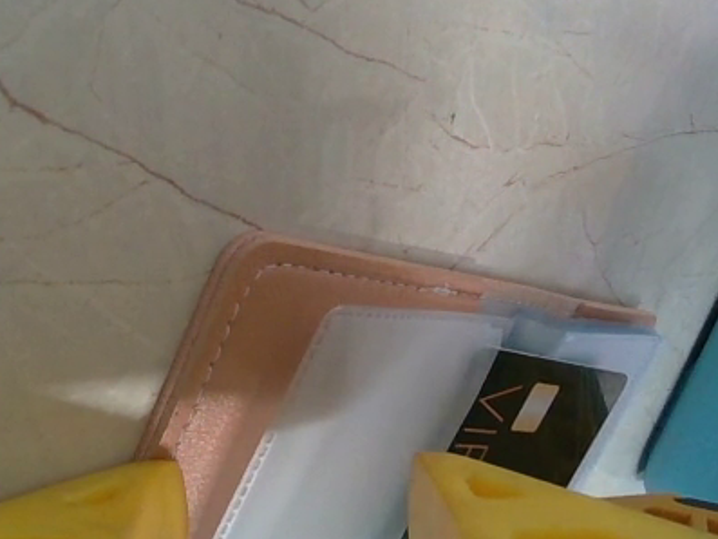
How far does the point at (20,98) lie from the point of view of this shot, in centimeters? It's roughly 5.7 centimeters from the lens.
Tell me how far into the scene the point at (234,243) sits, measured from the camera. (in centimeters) Estimated at 8.4 centimeters.
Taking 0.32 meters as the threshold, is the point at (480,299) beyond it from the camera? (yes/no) No
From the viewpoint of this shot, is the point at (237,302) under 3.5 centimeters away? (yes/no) No
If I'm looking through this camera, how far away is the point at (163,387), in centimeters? That's 8.6 centimeters.
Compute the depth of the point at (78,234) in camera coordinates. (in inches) Looks like 2.7 inches.
